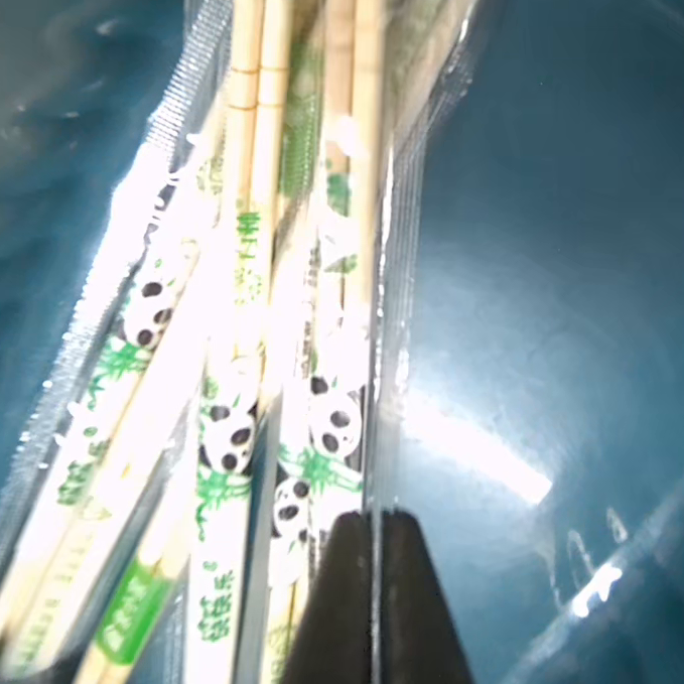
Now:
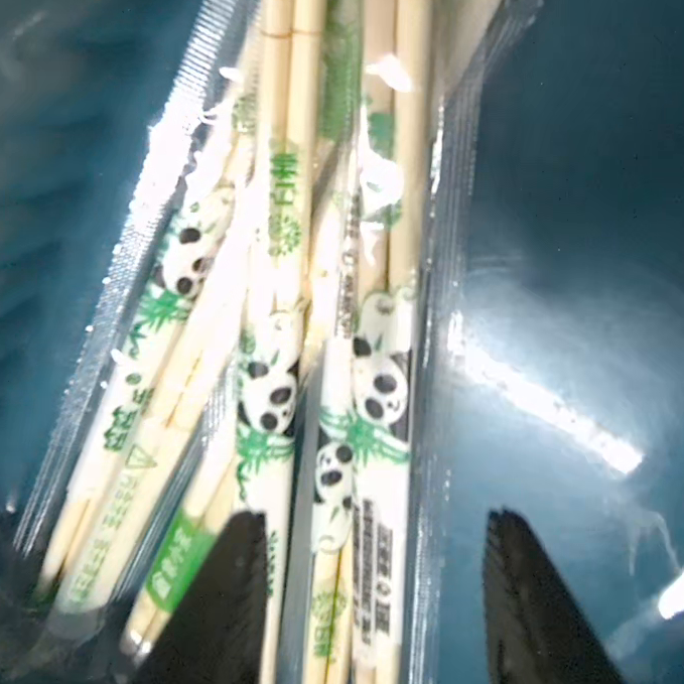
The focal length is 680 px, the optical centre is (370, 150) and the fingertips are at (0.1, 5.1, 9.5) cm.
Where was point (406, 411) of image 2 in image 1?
[360, 443]
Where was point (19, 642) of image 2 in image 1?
out of view
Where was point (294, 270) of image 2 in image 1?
[255, 317]
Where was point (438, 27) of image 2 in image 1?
[386, 101]
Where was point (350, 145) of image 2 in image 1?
[308, 203]
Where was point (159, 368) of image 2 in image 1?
[117, 418]
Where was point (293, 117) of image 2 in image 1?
[257, 179]
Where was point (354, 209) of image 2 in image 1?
[312, 260]
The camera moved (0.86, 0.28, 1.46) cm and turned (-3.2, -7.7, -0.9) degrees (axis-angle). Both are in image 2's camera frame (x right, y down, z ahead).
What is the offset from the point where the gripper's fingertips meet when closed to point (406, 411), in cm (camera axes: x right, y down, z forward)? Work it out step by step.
Match in image 1: (360, 443)
Lens distortion: small
With the camera's turn undone = (360, 443) rotated by (3.2, 7.7, 0.9) degrees = (447, 401)
Shift in x = 447 - 406 = 41 px
Pixels from centre = 447 - 370 = 77 px
Depth = (focal length · move right - pixels from centre · move ahead) / shift = (680 · 0.86 - 77 · 1.46) / 41 = (584.8 - 112.42) / 41 = 472.38 / 41 = 11.5 cm
Right of the camera ≈ 0.6 cm
Down from the camera ≈ 4.1 cm
Offset = (right, down, depth) - fingertips = (0.6, 4.1, 11.5) - (0.1, 5.1, 9.5) = (0.5, -1.0, 2.0) cm
Would closing now pinch that exact spot? no
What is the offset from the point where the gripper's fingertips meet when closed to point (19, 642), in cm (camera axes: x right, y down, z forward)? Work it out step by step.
Match in image 1: out of view, so can't triangulate
Estimated depth ≈ 17.1 cm
Right of the camera ≈ -8.8 cm
Down from the camera ≈ 11.5 cm
Offset = (right, down, depth) - fingertips = (-8.8, 11.5, 17.1) - (0.1, 5.1, 9.5) = (-8.9, 6.4, 7.6) cm
Would closing now pinch that exact spot? no
